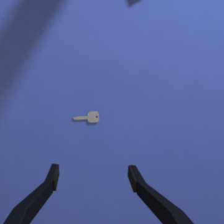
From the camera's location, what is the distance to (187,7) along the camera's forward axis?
33.6 centimetres

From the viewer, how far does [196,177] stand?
1.421 ft

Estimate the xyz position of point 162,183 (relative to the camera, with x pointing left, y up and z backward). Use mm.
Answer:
(-105, -153, -427)

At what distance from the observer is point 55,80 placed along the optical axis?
0.334 metres

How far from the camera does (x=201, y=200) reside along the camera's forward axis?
0.451m

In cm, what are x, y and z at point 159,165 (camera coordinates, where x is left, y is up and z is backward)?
(-9.5, -11.2, -41.3)

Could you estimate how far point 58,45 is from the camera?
1.045 ft

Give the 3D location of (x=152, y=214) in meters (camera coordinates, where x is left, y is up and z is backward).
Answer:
(-0.087, -0.231, -0.446)

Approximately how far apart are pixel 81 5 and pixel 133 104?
0.639 ft

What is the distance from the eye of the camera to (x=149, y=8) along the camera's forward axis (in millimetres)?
327

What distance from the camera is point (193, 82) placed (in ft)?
1.227

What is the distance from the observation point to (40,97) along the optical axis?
13.30 inches

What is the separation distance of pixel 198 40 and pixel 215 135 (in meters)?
0.187

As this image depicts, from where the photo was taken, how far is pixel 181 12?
33.7 centimetres
